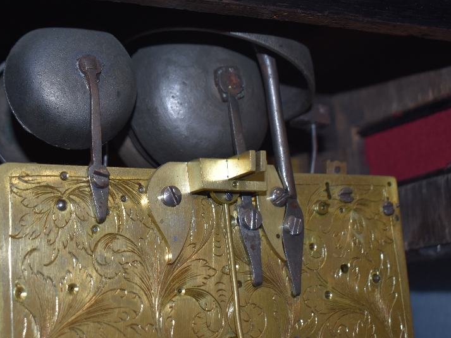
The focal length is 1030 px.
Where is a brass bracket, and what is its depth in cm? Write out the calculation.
Location: (217, 188)
Edges: (148, 202), (281, 184)
Size in pixels = √((281 - 148)² + (202 - 184)²) = 134 px
Real size ≈ 4.8 cm
Depth = focal length · real size / size in pixels = 1030 · 4.8 / 134 = 36.9 cm
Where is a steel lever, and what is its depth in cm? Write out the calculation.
Location: (285, 174)
Edges: (264, 52), (298, 293)
Size in pixels = √((298 - 264)² + (293 - 52)²) = 243 px
Real size ≈ 9.3 cm
Depth = focal length · real size / size in pixels = 1030 · 9.3 / 243 = 39.4 cm
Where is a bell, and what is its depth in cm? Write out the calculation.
Location: (196, 98)
Edges: (118, 149), (308, 52)
Size in pixels = √((308 - 118)² + (149 - 52)²) = 213 px
Real size ≈ 8.3 cm
Depth = focal length · real size / size in pixels = 1030 · 8.3 / 213 = 40.1 cm
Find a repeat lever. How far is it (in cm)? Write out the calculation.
Location: (247, 205)
Edges: (226, 67), (258, 285)
Size in pixels = √((258 - 226)² + (285 - 67)²) = 220 px
Real size ≈ 8.2 cm
Depth = focal length · real size / size in pixels = 1030 · 8.2 / 220 = 38.4 cm
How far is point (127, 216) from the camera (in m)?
0.363
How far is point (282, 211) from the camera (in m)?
0.389
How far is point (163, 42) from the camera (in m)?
0.407
